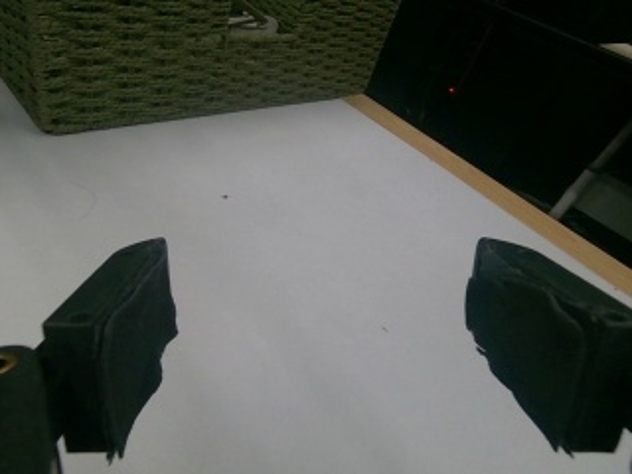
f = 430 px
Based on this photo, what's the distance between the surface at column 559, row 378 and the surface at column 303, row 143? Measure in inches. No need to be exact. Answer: about 14 inches
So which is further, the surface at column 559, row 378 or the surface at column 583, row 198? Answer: the surface at column 583, row 198
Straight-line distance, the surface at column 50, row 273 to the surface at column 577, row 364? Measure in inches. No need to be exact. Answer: about 9 inches
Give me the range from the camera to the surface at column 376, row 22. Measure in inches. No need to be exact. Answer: about 18 inches
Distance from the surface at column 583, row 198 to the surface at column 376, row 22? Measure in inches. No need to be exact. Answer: about 52 inches
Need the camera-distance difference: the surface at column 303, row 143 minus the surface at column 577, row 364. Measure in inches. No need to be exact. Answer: about 13 inches
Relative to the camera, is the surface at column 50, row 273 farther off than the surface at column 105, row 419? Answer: yes
